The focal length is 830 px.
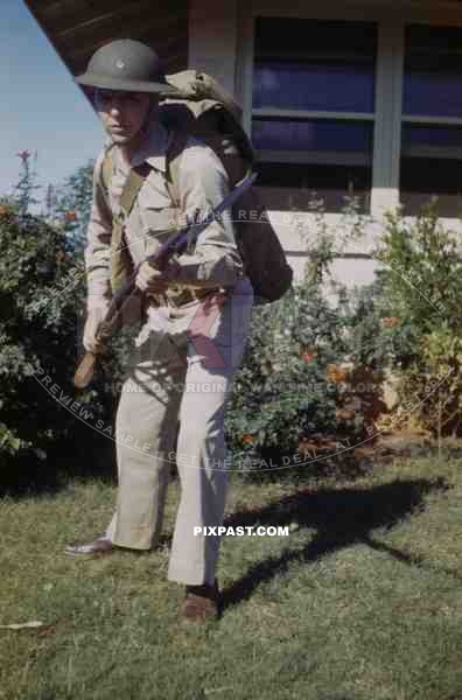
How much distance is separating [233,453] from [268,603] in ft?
5.68

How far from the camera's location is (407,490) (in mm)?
4691

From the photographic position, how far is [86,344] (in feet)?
11.2

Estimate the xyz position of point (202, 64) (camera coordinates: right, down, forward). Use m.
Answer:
(-0.21, -2.14, 6.23)

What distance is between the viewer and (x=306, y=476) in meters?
5.03

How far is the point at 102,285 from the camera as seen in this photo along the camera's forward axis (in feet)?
11.6

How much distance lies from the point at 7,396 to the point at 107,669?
210 cm

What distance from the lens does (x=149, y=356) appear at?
3.45m

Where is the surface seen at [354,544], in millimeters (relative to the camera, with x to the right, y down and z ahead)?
(581, 918, 3922)

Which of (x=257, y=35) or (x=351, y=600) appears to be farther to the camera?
(x=257, y=35)

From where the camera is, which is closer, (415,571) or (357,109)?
(415,571)

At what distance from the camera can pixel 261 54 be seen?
651 centimetres

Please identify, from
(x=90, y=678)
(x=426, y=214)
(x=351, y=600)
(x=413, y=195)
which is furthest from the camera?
(x=413, y=195)

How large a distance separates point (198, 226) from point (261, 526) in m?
1.77

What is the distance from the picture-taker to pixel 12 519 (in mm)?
4191

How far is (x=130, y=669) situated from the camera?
276 cm

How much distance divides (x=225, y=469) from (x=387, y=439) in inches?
105

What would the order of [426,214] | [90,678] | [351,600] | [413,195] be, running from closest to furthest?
[90,678] → [351,600] → [426,214] → [413,195]

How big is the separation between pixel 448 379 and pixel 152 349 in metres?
2.66

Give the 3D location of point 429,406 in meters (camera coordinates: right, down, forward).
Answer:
(1.35, 0.38, 5.64)

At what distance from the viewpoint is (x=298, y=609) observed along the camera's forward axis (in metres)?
3.24

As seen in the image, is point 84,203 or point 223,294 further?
point 84,203

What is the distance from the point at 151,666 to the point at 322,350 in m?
2.95
